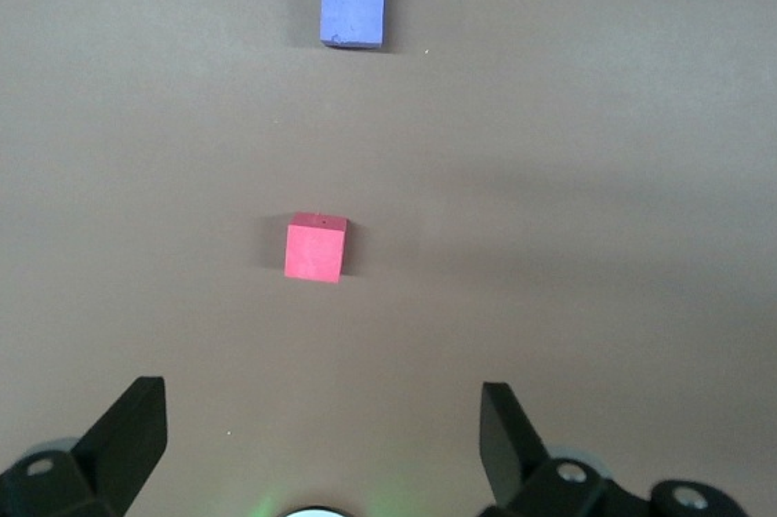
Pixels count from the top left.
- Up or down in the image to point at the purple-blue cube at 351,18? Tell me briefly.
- The answer is up.
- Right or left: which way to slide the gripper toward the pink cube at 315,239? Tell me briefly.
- From what I can see, left.
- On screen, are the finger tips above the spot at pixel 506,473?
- Yes.
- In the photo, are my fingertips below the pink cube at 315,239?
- Yes.
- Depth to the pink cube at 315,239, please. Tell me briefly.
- Somewhere near 57.1 cm.
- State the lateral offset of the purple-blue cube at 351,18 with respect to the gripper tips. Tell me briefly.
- From here, 0.3 cm right.
